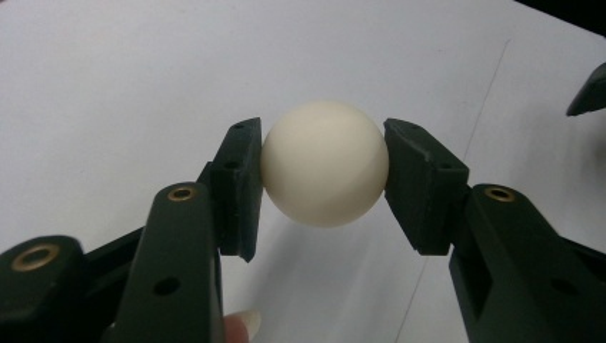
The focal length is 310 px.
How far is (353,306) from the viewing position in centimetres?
14.0

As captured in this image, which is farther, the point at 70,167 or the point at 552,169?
the point at 552,169

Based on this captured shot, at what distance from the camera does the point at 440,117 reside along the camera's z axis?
203 millimetres

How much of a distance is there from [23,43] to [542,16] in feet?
1.31

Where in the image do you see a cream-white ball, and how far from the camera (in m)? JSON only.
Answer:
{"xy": [325, 165], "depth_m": 0.099}

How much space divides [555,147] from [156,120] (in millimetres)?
253

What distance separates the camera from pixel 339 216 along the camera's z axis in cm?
10.5

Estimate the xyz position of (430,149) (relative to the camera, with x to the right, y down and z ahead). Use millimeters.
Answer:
(37, -6, 89)

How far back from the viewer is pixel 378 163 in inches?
4.08

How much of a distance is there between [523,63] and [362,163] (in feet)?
0.74

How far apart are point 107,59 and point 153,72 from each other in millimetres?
29

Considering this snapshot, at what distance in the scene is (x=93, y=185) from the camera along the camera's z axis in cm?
15.0

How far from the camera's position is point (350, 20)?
23.9cm

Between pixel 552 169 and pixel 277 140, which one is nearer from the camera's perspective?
pixel 277 140

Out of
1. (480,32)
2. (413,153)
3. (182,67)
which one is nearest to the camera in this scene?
(413,153)

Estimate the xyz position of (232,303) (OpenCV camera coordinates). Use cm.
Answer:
(-3.0, 5.8, 13.4)

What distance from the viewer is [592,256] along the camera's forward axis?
70mm

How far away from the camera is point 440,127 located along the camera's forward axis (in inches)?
7.85
